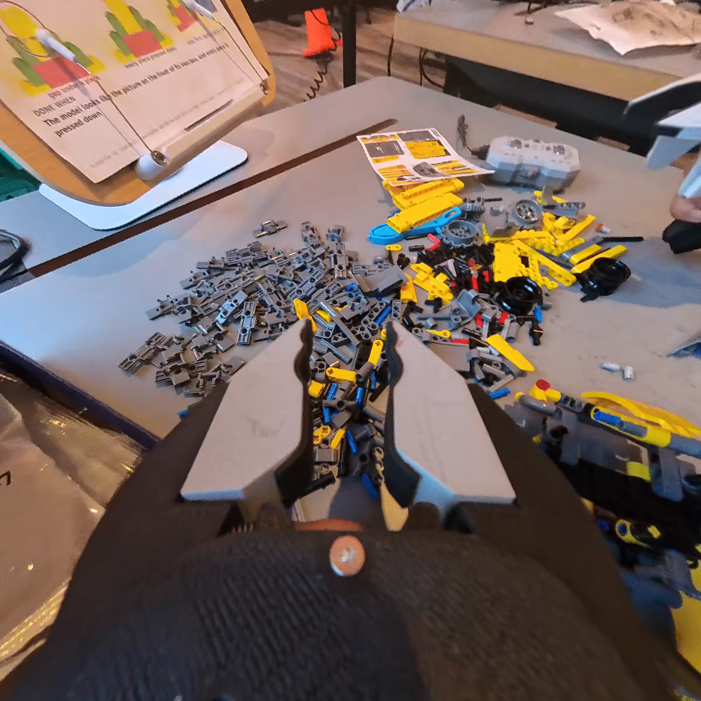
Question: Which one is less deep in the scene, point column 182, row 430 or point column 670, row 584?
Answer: Point column 182, row 430

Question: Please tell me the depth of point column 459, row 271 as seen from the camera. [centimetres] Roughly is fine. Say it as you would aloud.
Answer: Twenty-eight centimetres

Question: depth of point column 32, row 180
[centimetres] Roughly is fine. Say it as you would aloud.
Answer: One hundred twenty-two centimetres

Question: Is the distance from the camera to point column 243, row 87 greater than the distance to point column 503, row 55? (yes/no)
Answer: No

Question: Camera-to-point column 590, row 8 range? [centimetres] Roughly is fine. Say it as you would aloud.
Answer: Forty-four centimetres

